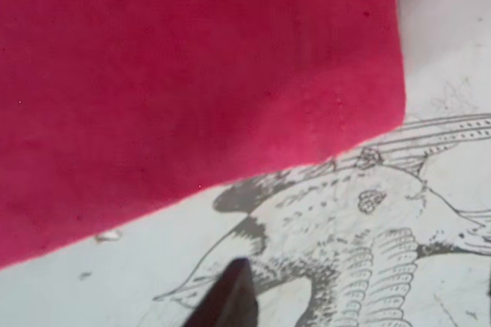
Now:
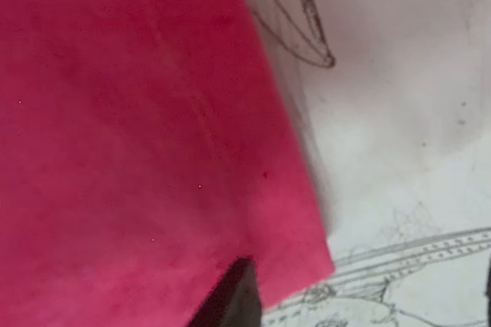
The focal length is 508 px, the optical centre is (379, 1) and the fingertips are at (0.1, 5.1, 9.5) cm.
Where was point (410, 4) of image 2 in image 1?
out of view
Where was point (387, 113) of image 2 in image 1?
out of view
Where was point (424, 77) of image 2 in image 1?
out of view
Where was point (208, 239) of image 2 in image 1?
[306, 74]
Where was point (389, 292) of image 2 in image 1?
[425, 167]
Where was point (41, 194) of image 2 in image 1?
out of view
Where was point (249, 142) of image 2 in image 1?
out of view
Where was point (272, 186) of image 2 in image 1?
[367, 30]
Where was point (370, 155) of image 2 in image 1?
[439, 22]
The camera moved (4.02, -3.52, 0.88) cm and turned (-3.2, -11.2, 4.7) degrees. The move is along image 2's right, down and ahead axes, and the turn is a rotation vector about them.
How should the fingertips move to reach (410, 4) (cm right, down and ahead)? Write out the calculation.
In image 1: out of view, so can't triangulate
Depth ≈ 9.8 cm
Right of the camera = (x − centre x) × depth / focal length = (410 − 379) × 9.8 / 508 = 0.6 cm
Down from the camera = (y − centre y) × depth / focal length = (4 − 1) × 9.8 / 508 = 0.1 cm
Offset = (right, down, depth) − fingertips = (0.6, 0.1, 9.8) − (0.1, 5.1, 9.5) = (0.5, -5.0, 0.3) cm
Between the fingers? no
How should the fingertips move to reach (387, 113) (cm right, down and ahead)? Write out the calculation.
In image 1: out of view, so can't triangulate
Depth ≈ 10.6 cm
Right of the camera = (x − centre x) × depth / focal length = (387 − 379) × 10.6 / 508 = 0.2 cm
Down from the camera = (y − centre y) × depth / focal length = (113 − 1) × 10.6 / 508 = 2.3 cm
Offset = (right, down, depth) − fingertips = (0.2, 2.3, 10.6) − (0.1, 5.1, 9.5) = (0.1, -2.8, 1.1) cm
Between the fingers? no
